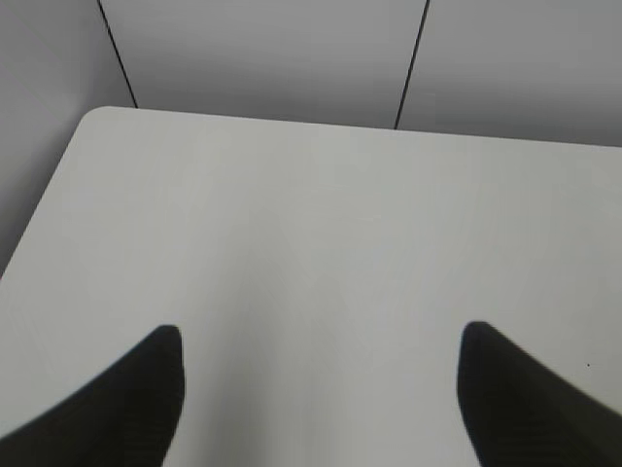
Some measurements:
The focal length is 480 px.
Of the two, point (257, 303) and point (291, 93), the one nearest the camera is point (257, 303).
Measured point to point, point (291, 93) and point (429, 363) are 40.4 cm apart.
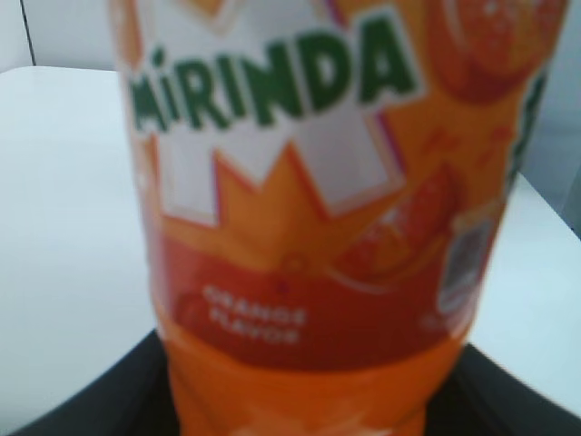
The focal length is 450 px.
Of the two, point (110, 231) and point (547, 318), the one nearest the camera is point (547, 318).
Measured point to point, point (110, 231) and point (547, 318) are 27.7 cm apart.
